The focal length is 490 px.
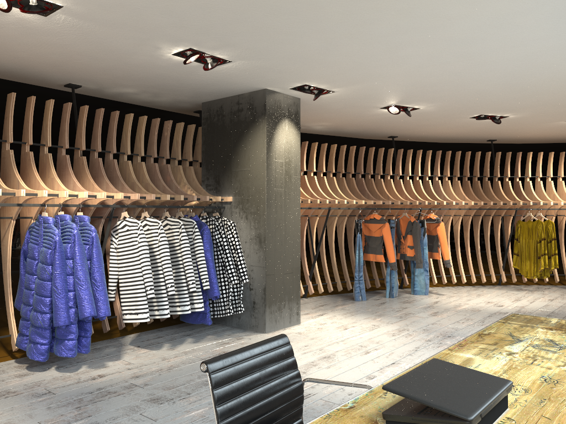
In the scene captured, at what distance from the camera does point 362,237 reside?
8.05m

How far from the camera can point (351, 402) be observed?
5.17 ft

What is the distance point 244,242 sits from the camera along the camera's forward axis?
575 centimetres

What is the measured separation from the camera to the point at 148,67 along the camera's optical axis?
4.77m

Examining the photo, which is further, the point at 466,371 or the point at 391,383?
the point at 466,371

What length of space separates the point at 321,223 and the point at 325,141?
298 cm

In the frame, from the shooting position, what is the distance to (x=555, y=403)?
1561 mm

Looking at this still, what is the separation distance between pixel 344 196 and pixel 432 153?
5711mm

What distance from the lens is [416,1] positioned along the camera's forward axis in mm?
3279

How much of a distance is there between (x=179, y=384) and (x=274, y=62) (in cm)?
295

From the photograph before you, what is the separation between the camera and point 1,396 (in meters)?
3.63

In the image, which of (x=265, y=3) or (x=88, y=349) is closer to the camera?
(x=265, y=3)

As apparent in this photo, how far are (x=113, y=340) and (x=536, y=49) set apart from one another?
4.98 metres

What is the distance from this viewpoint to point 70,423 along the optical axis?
316 centimetres

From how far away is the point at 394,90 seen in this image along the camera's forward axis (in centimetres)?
568

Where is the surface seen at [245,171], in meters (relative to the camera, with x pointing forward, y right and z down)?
(5.76, -0.44, -0.37)

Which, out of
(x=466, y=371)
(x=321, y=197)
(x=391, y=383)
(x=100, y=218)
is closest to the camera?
(x=391, y=383)

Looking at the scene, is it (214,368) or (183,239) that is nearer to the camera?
(214,368)

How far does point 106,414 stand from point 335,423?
2.44m

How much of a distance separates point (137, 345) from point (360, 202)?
4.01 meters

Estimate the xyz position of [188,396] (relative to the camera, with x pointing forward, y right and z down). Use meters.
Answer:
(3.62, -0.70, 1.43)

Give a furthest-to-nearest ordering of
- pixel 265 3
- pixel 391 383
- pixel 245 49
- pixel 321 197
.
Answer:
pixel 321 197, pixel 245 49, pixel 265 3, pixel 391 383

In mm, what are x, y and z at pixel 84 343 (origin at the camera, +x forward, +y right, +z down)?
(4333, -1752, 1240)
